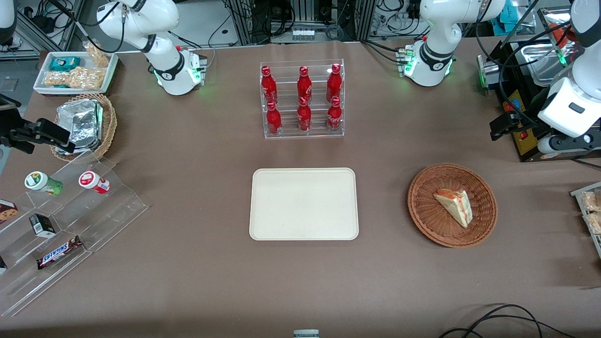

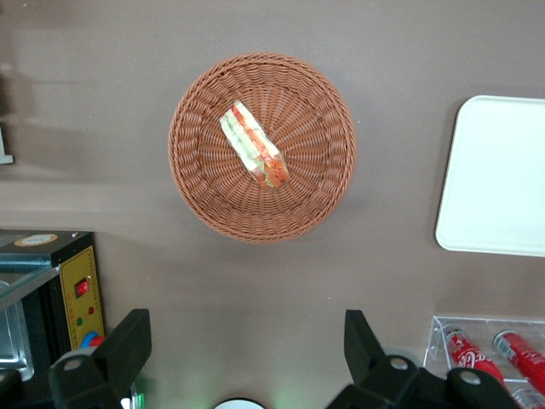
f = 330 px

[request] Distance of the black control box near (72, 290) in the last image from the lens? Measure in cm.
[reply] Estimated at 55.0 centimetres.
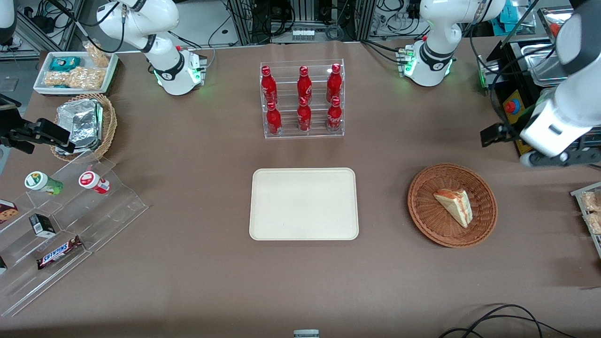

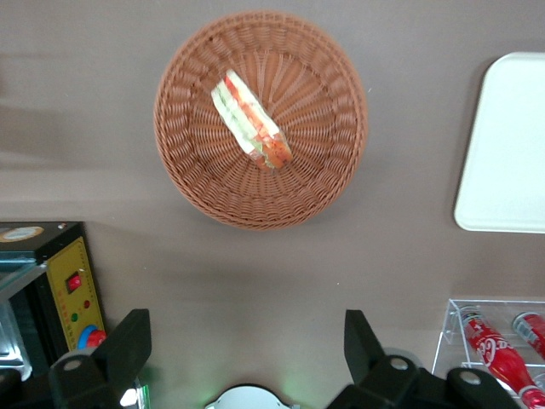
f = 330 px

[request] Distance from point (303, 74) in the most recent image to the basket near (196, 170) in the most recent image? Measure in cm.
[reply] approx 21.2 centimetres
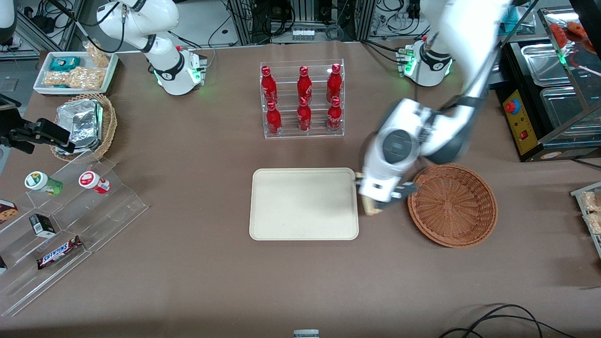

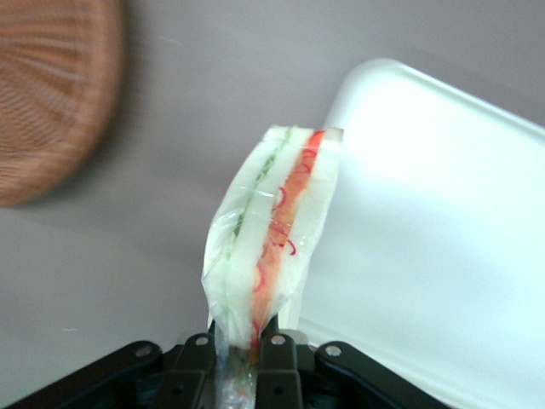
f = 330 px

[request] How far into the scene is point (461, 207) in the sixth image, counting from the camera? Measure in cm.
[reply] About 29.2 centimetres.
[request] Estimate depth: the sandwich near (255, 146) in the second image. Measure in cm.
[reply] 45.8 centimetres or so.
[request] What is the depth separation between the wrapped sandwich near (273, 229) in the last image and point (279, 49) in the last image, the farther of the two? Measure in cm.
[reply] Just about 13.6 centimetres.
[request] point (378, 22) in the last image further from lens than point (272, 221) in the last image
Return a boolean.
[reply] True
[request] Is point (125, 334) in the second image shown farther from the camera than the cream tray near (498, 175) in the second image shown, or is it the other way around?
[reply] The cream tray near (498, 175) in the second image shown is further away.
